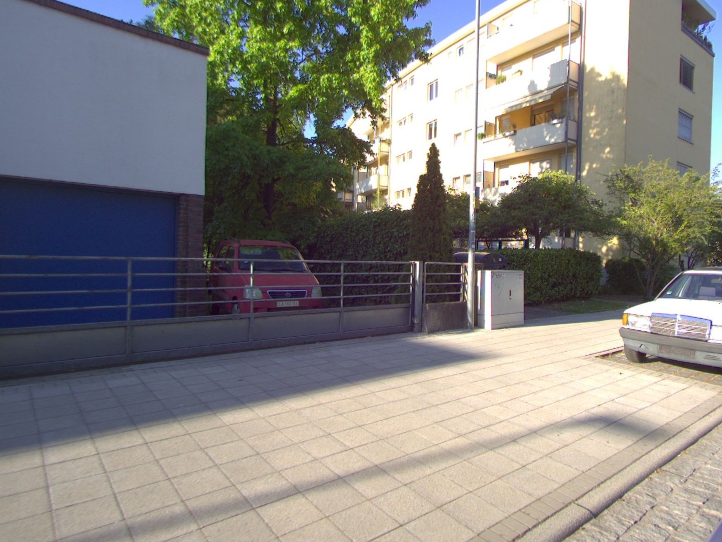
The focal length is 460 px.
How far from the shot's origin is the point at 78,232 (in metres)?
7.87

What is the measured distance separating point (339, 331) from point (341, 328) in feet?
0.26

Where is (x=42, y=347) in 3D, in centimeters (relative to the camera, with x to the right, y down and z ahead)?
(-338, 78, 514)

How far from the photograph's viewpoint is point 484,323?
8804 mm

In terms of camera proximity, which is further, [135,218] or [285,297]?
[135,218]

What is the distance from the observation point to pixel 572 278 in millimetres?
13639

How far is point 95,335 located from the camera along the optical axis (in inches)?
215

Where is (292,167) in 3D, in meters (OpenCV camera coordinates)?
(-1.89, -2.76, 12.85)

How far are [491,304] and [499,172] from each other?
19570mm

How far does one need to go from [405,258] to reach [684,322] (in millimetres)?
4898

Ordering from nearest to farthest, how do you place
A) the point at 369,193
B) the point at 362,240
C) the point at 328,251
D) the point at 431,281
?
1. the point at 431,281
2. the point at 362,240
3. the point at 328,251
4. the point at 369,193

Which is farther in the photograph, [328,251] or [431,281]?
[328,251]

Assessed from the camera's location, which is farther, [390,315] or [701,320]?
[390,315]

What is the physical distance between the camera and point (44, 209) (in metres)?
7.59

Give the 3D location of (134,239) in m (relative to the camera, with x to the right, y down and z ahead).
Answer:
(-3.96, -0.54, 8.38)

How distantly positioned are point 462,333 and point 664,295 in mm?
3214

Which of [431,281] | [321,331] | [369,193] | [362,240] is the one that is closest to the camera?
[321,331]

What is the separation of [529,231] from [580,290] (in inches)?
129

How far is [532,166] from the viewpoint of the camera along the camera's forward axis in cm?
2451

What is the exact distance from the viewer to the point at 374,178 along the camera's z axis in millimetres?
38301

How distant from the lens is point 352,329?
24.8 feet

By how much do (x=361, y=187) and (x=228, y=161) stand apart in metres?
28.2

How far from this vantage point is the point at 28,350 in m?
5.08
